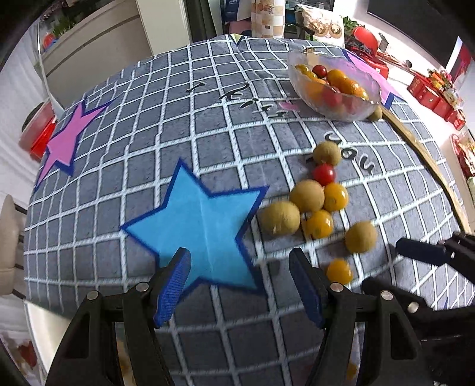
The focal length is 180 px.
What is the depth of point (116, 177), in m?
0.164
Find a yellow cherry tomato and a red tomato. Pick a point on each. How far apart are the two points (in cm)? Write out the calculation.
Yellow cherry tomato: pixel (337, 197), depth ≈ 12.7 cm
Red tomato: pixel (324, 173), depth ≈ 13.8 cm
Gap in the image plane ≈ 2.1 cm
Depth gap = 13.8 - 12.7 = 1.1 cm
Straight-line distance = sqrt(gap in the image plane^2 + depth gap^2) = sqrt(2.1^2 + 1.1^2) = 2.4 cm
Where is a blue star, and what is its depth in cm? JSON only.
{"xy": [195, 219], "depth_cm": 14.4}
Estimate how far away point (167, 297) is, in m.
0.075
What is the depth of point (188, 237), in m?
0.139
